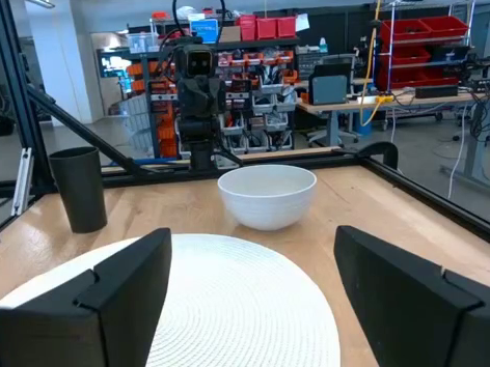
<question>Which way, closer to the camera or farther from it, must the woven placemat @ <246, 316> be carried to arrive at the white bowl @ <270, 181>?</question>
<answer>farther</answer>
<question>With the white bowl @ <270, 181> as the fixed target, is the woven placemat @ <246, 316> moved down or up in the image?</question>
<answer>up</answer>
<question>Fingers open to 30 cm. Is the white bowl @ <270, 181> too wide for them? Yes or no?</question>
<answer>no</answer>
